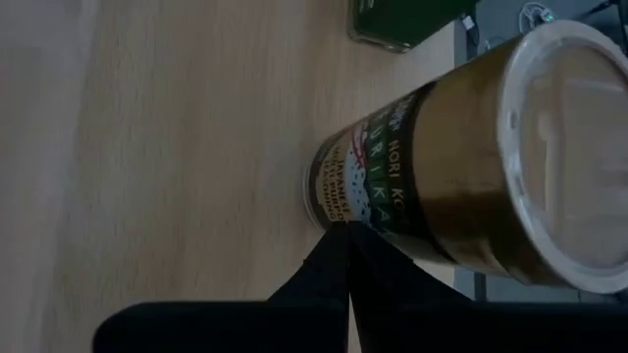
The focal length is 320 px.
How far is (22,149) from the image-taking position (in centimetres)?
11.7

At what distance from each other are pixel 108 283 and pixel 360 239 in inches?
4.00

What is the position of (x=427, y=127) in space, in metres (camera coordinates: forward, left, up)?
(0.082, -0.028, 0.013)

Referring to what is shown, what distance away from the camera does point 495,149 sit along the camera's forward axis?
0.06 meters

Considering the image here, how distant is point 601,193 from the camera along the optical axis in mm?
75

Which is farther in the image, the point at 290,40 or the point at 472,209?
the point at 290,40

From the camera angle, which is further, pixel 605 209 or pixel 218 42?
pixel 218 42

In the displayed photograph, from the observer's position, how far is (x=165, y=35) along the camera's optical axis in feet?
0.46

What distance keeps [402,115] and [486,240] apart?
4.1cm

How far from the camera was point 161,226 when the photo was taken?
13.1cm

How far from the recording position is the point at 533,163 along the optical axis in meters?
0.07

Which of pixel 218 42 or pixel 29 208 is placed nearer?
pixel 29 208

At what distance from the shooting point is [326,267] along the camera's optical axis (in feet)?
0.23

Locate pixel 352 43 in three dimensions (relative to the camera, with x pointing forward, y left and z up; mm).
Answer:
(178, -20, 75)

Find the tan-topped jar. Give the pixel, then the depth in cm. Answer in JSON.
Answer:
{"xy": [461, 176], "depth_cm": 7.2}

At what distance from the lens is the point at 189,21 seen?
145 millimetres

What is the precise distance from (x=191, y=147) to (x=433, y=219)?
0.345 feet

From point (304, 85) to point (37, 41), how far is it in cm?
11.0
